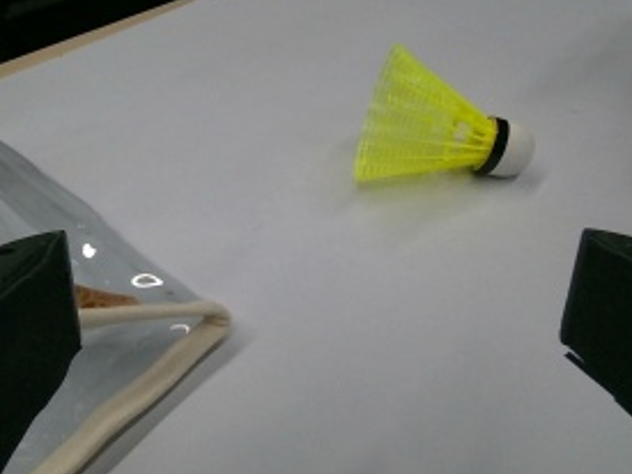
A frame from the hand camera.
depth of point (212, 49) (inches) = 15.8
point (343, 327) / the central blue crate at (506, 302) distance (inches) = Not visible
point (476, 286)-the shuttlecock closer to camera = point (476, 286)
